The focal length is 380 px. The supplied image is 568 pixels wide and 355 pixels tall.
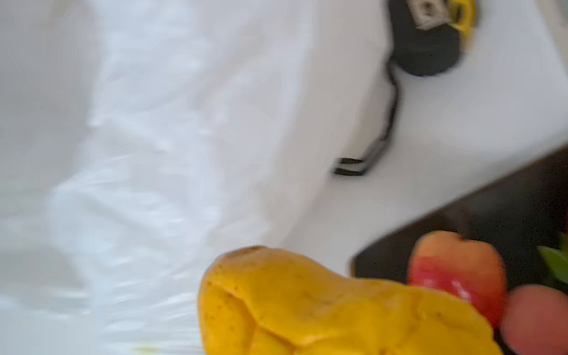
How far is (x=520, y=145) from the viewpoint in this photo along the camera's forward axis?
23.0 centimetres

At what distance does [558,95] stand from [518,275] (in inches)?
4.79

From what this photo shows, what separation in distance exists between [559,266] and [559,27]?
15.5 cm

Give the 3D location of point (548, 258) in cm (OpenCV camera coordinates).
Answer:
(13.5, 3.8, 17.1)

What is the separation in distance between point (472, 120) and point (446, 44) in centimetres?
5.0

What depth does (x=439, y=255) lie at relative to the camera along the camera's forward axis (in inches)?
7.14

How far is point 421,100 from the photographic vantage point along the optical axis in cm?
26.8

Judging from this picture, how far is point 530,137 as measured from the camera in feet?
0.754

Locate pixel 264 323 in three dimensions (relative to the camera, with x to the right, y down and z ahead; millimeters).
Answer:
(-3, 27, 74)

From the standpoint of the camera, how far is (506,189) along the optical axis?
20.7cm

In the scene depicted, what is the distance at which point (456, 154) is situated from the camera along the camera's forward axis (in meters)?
0.245

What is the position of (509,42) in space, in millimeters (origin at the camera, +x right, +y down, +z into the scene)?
(160, -90, 257)

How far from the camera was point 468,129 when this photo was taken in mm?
247

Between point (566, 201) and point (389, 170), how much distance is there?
0.111 meters

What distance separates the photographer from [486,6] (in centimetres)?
27.3

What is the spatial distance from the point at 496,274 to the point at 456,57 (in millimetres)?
147

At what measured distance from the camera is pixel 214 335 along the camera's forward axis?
0.082 metres
